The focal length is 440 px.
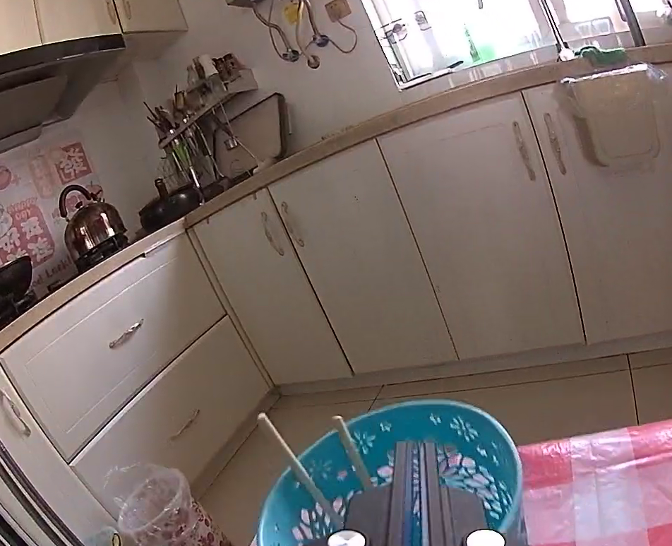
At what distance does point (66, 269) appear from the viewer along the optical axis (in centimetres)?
153.5

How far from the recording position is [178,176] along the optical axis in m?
1.89

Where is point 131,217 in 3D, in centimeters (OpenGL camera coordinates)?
(-95.2, 28.8, -185.3)

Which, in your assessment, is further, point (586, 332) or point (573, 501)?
point (586, 332)

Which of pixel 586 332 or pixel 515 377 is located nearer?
pixel 586 332

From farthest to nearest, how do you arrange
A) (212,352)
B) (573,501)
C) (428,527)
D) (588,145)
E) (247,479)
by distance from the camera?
(212,352)
(247,479)
(588,145)
(573,501)
(428,527)

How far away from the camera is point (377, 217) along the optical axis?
3.743ft

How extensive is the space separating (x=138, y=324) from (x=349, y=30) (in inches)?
49.50

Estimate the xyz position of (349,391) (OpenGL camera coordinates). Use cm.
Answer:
(4.1, -40.7, -145.8)

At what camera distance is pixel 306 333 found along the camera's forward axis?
1.42 m

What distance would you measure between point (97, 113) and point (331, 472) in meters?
2.12

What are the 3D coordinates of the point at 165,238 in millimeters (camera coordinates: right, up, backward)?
(-571, 132, -1374)

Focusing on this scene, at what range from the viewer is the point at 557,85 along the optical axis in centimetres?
79.9

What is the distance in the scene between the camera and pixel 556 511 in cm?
26.6

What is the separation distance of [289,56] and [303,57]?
0.208 ft

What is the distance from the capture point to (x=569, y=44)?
116.4 cm

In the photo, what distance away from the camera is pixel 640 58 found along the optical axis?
2.228 ft

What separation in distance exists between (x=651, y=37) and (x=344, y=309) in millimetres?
1370

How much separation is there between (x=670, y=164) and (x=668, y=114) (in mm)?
115

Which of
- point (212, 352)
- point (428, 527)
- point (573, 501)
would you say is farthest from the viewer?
point (212, 352)

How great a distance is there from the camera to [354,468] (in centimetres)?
22.9

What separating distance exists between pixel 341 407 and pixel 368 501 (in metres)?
1.35

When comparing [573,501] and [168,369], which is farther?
[168,369]
